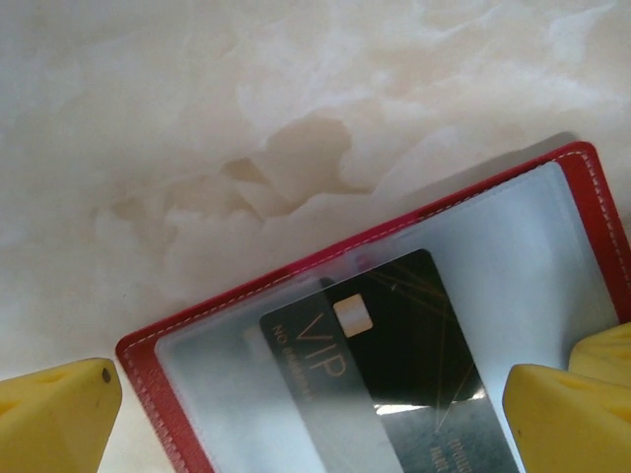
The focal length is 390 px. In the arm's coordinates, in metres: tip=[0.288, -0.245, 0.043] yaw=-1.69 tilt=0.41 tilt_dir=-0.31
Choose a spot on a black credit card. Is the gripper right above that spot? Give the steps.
Black credit card: at (394, 335)
Spot straight below the gripper: (305, 347)
Offset right in the image ≈ 0.027 m
Offset up in the image ≈ 0.004 m
Image right, in the arm's axes = (cos(yaw), sin(yaw)) = (cos(-1.69), sin(-1.69)) = (-0.119, -0.993)
Image up, in the arm's axes = (-sin(yaw), cos(yaw)) = (0.993, -0.119)
Move = offset right * image right + offset up * image up = 0.027 * (-0.119, -0.993) + 0.004 * (0.993, -0.119) = (0.001, -0.027) m
Target = tip + move = (0.288, -0.245) + (0.001, -0.027) = (0.289, -0.272) m
Length of the move = sqrt(0.001^2 + (-0.027)^2) = 0.027 m
Lined up (within 0.02 m)? 0.027 >= 0.02, so no
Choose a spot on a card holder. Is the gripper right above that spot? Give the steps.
Card holder: at (187, 414)
Spot straight below the gripper: (305, 347)
Offset right in the image ≈ -0.037 m
Offset up in the image ≈ -0.024 m
Image right, in the arm's axes = (cos(yaw), sin(yaw)) = (cos(-1.69), sin(-1.69)) = (-0.119, -0.993)
Image up, in the arm's axes = (-sin(yaw), cos(yaw)) = (0.993, -0.119)
Move = offset right * image right + offset up * image up = -0.037 * (-0.119, -0.993) + (-0.024) * (0.993, -0.119) = (-0.019, 0.040) m
Target = tip + move = (0.288, -0.245) + (-0.019, 0.040) = (0.269, -0.205) m
Length of the move = sqrt((-0.019)^2 + 0.040^2) = 0.044 m
Lined up (within 0.02 m)? 0.044 >= 0.02, so no
